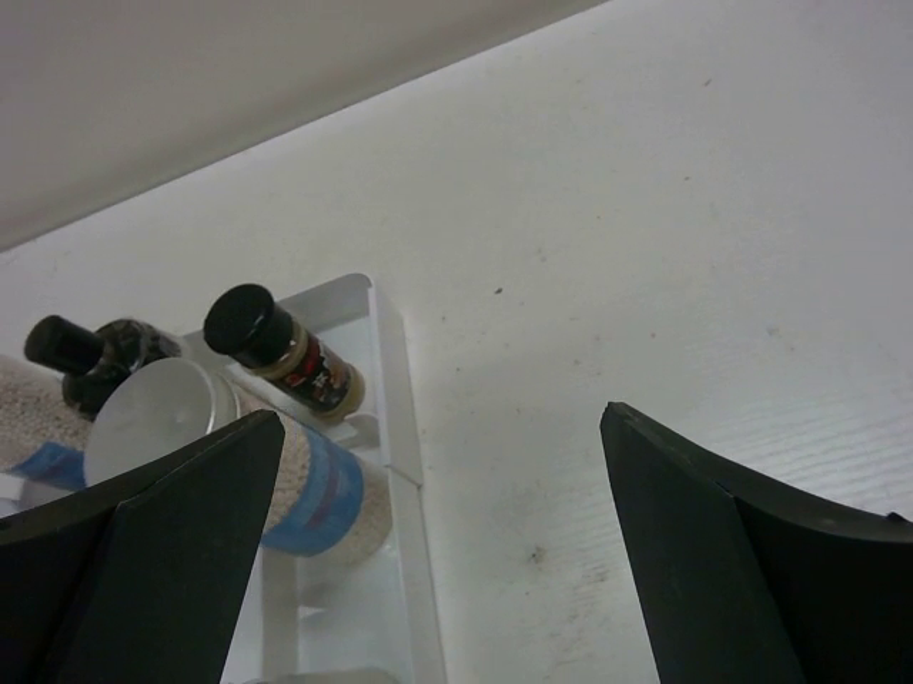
How wide does the hand have to open to take the black-capped bottle @ (248, 328)?
1. 129 millimetres
2. 66 millimetres
3. 34 millimetres
Answer: 3.
Distance of the blue label @ (321, 516) relative to the small dark bottle @ (100, 359)?
1. 785 millimetres
2. 442 millimetres
3. 249 millimetres
4. 140 millimetres
Answer: 4.
